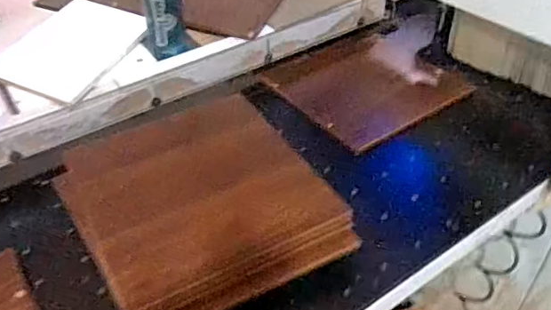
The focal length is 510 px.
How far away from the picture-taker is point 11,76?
3.805 feet

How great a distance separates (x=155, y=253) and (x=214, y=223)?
10.3 cm

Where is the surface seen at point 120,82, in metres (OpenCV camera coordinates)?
(-0.339, -0.159, 1.093)

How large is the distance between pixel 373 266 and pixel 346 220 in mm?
110

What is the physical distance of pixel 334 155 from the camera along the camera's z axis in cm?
109.6

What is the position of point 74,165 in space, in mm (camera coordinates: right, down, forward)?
(-408, 22, 1017)

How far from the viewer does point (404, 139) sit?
1143mm

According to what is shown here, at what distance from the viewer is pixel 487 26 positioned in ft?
4.033

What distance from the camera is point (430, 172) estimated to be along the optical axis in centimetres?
106.5

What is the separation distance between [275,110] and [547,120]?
1.941ft

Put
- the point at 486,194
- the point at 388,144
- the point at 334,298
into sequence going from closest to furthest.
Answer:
the point at 334,298 → the point at 486,194 → the point at 388,144

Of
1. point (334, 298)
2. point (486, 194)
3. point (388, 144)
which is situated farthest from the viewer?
point (388, 144)

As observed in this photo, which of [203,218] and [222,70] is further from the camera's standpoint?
[222,70]

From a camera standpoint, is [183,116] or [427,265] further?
[183,116]

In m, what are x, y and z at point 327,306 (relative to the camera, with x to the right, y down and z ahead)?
(0.084, 0.249, 0.877)

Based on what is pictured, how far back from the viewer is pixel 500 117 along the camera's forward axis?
3.867 ft

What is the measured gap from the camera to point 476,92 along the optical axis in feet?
4.054

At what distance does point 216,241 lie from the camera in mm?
799

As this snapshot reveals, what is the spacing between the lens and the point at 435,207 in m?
0.996

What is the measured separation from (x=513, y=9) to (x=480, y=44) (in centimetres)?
14.0

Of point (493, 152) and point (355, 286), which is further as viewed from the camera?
point (493, 152)

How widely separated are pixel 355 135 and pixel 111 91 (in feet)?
1.769

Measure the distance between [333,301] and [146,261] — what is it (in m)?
0.316
